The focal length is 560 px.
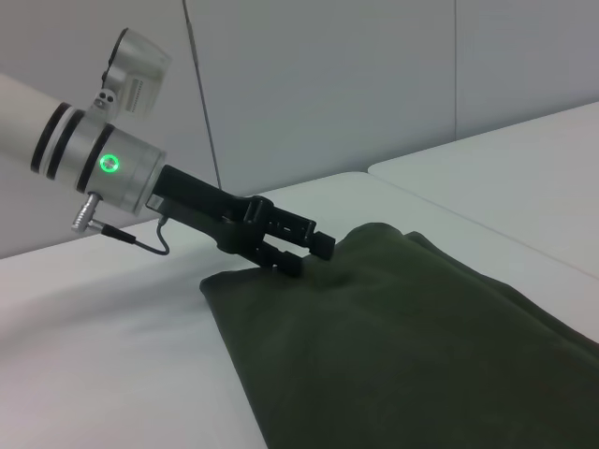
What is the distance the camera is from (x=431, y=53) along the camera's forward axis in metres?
0.828

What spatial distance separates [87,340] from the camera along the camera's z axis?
0.486 m

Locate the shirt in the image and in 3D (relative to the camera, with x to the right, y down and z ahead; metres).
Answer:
[402,347], at (0.072, 0.089, 0.416)

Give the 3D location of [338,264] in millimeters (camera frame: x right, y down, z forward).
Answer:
(32, 36, 543)

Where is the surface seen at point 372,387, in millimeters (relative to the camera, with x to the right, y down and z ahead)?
(45, 108, 380)

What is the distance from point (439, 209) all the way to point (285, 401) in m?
0.349

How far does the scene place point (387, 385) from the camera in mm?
380

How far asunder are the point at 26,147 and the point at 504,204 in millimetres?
484

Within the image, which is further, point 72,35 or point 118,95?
point 72,35

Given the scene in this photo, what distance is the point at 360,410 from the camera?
362mm

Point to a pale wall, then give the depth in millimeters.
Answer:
(328, 84), 774 millimeters

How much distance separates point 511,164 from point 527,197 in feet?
0.408

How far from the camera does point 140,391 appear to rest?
413 mm

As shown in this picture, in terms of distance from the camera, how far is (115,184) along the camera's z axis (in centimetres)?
42.9

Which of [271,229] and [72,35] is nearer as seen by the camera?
[271,229]

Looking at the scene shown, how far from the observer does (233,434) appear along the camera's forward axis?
1.185 ft

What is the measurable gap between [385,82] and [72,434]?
614 mm

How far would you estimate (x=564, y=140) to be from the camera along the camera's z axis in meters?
0.823

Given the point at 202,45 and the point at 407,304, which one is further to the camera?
the point at 202,45
